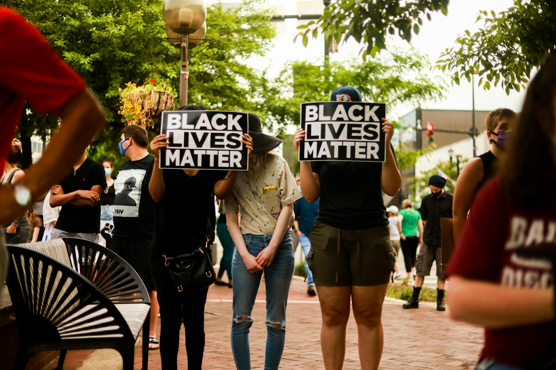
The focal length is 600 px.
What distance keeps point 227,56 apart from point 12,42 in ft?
66.6

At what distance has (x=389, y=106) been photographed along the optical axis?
2238 cm

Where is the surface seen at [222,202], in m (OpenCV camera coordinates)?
(-0.39, 0.13, 4.30)

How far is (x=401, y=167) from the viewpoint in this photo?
74.3 ft

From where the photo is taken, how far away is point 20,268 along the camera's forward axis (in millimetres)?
3135

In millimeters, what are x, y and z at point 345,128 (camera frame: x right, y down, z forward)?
(451, -378, 4031)

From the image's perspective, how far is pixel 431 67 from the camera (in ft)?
18.8

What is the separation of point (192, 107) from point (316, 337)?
3.46m

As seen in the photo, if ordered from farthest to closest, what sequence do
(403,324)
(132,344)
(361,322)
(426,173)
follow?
(426,173), (403,324), (361,322), (132,344)

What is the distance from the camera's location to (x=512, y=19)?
5195 millimetres

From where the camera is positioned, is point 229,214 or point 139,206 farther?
point 139,206

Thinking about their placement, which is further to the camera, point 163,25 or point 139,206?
point 163,25

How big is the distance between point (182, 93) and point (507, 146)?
21.7 feet

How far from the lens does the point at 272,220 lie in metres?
4.19

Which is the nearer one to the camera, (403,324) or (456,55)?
(456,55)

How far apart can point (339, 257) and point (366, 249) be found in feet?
0.58

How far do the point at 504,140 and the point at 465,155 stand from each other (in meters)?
59.5

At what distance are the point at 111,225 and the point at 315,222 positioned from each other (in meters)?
4.99

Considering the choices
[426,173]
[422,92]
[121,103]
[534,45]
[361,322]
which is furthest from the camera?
[426,173]

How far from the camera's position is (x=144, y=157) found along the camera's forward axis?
235 inches

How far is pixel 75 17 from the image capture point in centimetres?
1816

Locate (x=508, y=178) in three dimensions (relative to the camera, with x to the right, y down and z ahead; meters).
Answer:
(0.57, -0.02, 1.49)

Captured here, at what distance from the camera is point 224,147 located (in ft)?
13.5
